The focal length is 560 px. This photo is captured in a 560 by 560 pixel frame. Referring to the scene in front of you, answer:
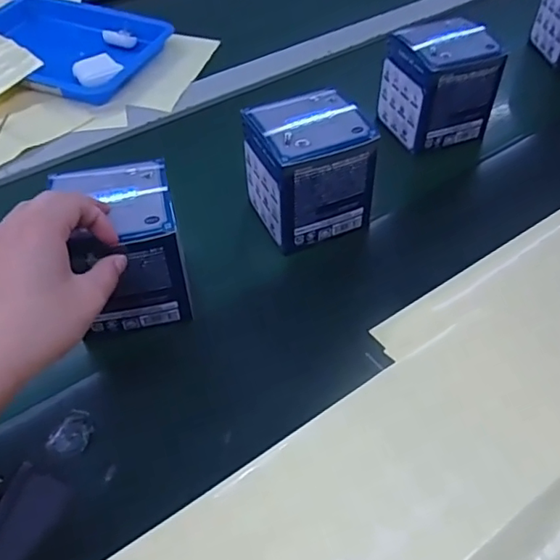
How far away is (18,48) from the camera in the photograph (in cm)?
61.1

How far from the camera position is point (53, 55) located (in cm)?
64.3

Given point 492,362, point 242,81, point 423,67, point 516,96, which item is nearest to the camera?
point 492,362

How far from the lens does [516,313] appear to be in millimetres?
411

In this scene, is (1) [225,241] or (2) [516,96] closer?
(1) [225,241]

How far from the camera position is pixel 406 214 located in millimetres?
565

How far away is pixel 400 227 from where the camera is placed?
0.56 m

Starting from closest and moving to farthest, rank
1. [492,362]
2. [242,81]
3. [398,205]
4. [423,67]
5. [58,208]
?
[58,208]
[492,362]
[423,67]
[398,205]
[242,81]

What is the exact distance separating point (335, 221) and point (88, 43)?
1.379ft

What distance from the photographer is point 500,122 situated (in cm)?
77.5

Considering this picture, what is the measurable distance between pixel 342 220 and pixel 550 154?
40.5 cm

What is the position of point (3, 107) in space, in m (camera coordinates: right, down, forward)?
(-0.291, -0.181, 0.585)

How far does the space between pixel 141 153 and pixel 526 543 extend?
0.48 meters

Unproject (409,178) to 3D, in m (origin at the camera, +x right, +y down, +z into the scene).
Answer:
(0.129, -0.101, 0.554)

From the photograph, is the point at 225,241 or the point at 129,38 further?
the point at 129,38

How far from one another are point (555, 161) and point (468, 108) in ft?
0.84

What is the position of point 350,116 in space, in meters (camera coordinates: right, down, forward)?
(0.054, -0.125, 0.426)

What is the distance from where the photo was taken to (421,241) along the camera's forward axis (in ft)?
1.90

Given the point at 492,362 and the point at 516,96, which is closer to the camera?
the point at 492,362

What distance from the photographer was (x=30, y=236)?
26.8cm

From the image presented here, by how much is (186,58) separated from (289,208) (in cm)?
35.5

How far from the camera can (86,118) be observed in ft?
1.92

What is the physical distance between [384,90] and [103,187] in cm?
32.0
